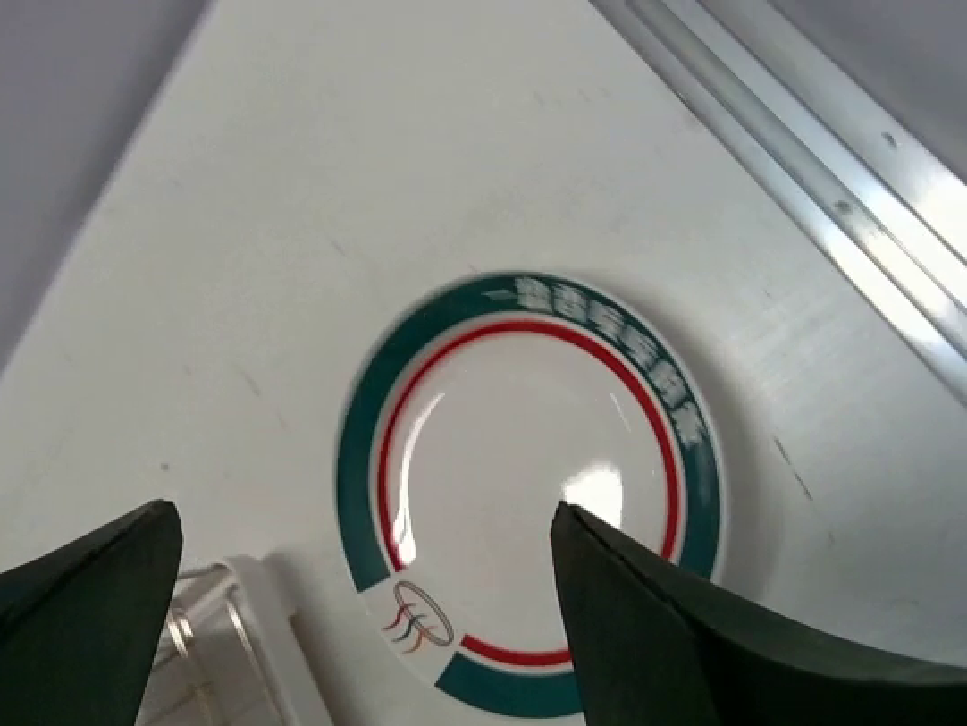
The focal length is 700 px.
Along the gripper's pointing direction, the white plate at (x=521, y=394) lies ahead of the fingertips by 14.3 centimeters.
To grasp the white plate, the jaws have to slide right.
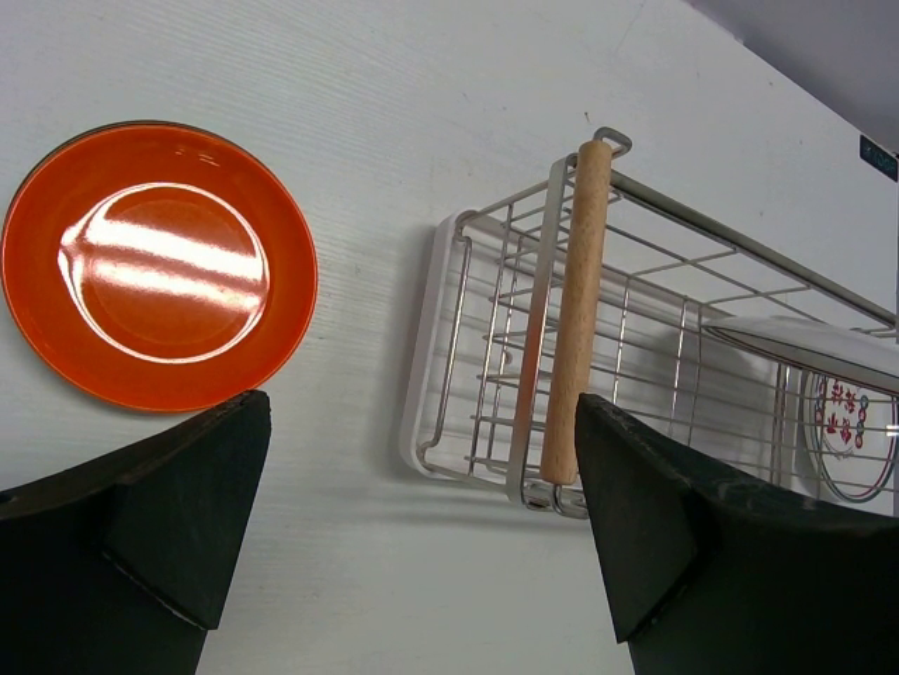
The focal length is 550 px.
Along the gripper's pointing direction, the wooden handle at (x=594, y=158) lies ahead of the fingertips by 12.7 centimeters.
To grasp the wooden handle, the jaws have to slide right.
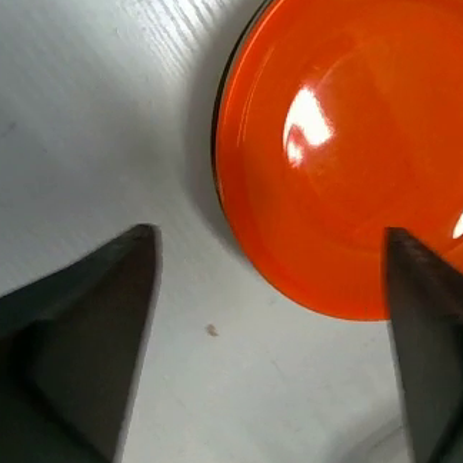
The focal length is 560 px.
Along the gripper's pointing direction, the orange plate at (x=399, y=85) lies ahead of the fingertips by 8.8 centimeters.
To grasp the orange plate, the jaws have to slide right.
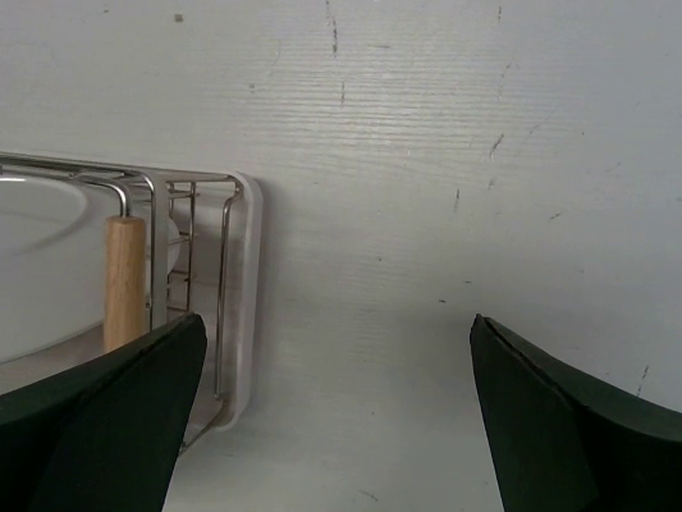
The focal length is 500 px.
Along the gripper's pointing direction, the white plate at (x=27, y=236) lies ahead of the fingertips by 8.4 centimeters.
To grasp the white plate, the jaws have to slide left.
